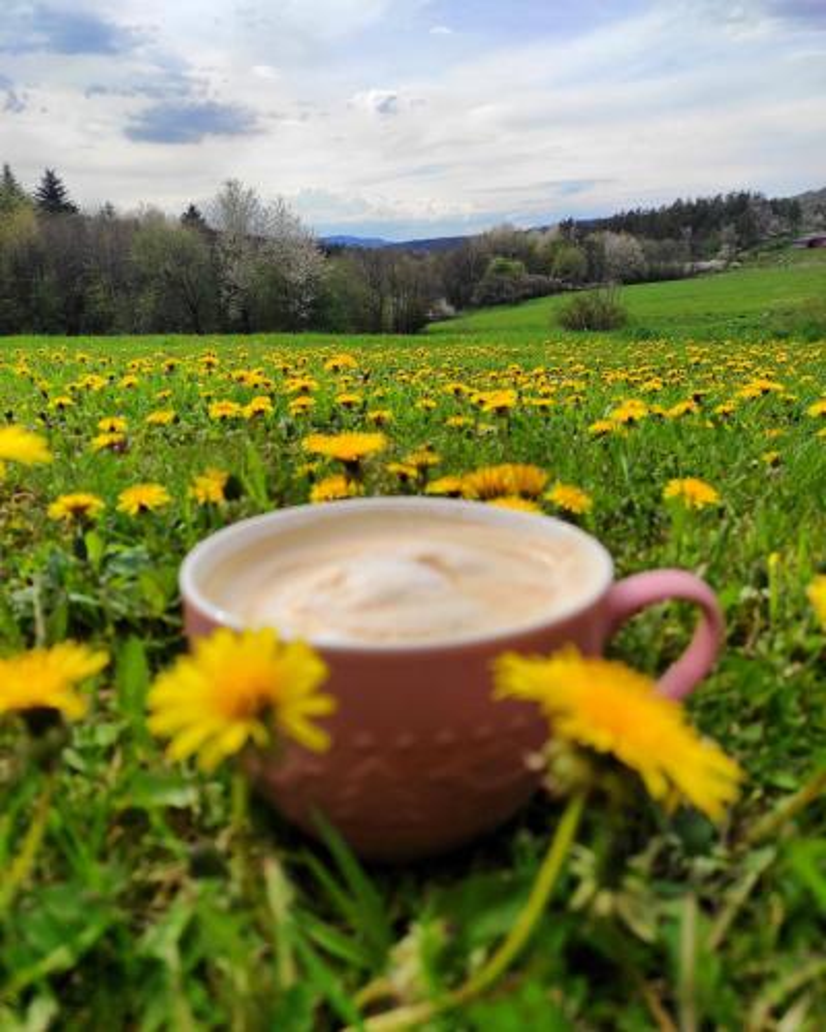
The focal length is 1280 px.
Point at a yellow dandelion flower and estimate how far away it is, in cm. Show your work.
Location: (624, 725)
Endpoints: (506, 655), (736, 793)
Size in the image = √((736 − 506)² + (793 − 655)²) = 268 px
Real size ≈ 5.0 cm
Distance from the camera = focal length × real size ÷ size in the image = 1280 × 5.0 ÷ 268 = 23.9 cm
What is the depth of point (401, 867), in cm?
29.2
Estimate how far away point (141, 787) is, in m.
0.311
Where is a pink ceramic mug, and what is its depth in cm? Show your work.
Location: (432, 692)
Endpoints: (255, 762), (721, 622)
Size in the image = √((721 − 255)² + (762 − 622)²) = 487 px
Real size ≈ 10.3 cm
Distance from the camera = focal length × real size ÷ size in the image = 1280 × 10.3 ÷ 487 = 27.1 cm
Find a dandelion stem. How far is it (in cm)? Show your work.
Location: (509, 940)
Endpoints: (393, 1030), (585, 795)
Size in the image = √((585 − 393)² + (1030 − 795)²) = 303 px
Real size ≈ 5.8 cm
Distance from the camera = focal length × real size ÷ size in the image = 1280 × 5.8 ÷ 303 = 24.5 cm
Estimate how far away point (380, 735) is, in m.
0.264
